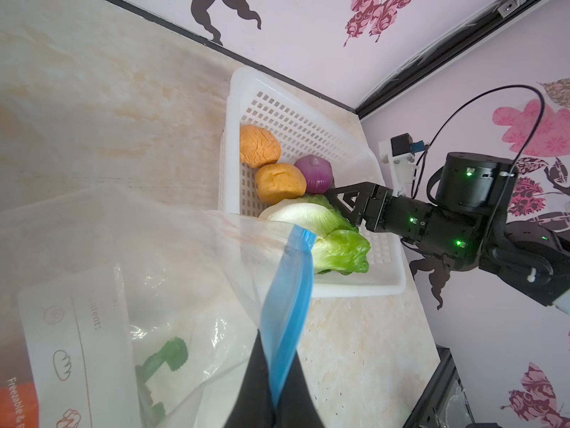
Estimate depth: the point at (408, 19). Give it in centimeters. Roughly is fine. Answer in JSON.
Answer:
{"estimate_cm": 57}
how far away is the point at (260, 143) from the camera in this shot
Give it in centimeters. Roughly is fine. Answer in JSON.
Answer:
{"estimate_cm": 34}
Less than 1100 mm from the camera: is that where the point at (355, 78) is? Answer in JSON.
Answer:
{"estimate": true}
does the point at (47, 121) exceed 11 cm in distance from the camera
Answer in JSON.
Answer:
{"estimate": true}
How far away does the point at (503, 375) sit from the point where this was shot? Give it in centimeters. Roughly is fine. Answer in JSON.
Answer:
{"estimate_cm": 64}
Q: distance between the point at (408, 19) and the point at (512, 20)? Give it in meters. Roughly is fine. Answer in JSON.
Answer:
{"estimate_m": 0.25}
